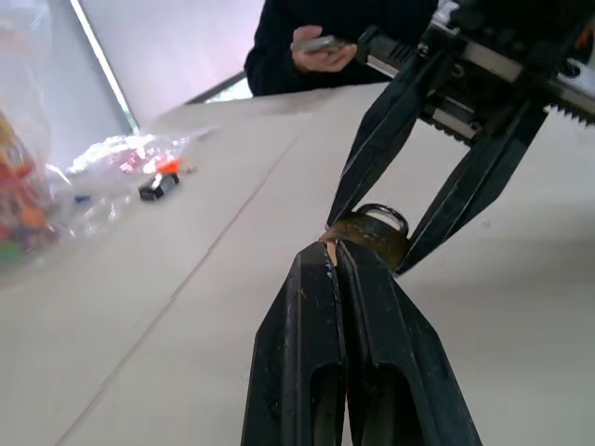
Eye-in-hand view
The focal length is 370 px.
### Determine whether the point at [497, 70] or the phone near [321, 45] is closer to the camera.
The point at [497, 70] is nearer.

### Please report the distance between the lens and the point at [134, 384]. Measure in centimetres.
The point at [134, 384] sits about 22.8cm away.

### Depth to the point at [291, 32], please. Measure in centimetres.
The depth is 75.2cm.

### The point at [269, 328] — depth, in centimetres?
Close to 6.6cm.

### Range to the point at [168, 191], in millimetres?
458mm, roughly.

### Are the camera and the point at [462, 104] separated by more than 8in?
No

